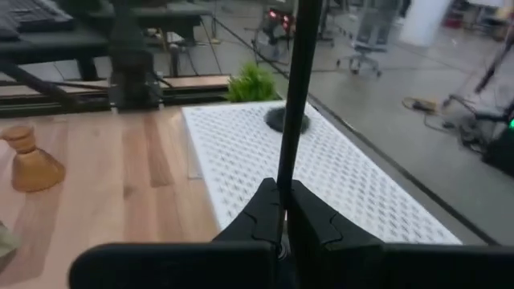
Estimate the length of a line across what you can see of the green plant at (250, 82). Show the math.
Real size ≈ 9.2 cm
Edge pixels: (229, 82), (274, 82)
Size in pixels = 274 - 229 = 45 px
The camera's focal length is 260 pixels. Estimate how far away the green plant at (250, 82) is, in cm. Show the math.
Distance from the camera = focal length × real size / size in pixels = 260 × 9.2 / 45 = 53.2 cm
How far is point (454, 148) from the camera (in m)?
2.300
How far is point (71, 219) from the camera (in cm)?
37.0
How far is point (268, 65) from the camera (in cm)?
358.2
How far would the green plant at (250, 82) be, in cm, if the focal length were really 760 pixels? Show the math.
Distance from the camera = focal length × real size / size in pixels = 760 × 9.2 / 45 = 155.4 cm
